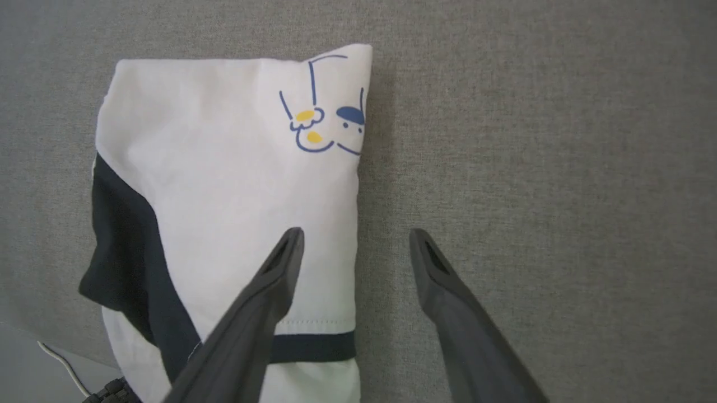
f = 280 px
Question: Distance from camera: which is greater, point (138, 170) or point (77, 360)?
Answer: My answer is point (77, 360).

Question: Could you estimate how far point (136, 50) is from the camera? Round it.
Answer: Roughly 20 cm from the viewpoint.

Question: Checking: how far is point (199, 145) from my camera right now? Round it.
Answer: Roughly 15 cm.

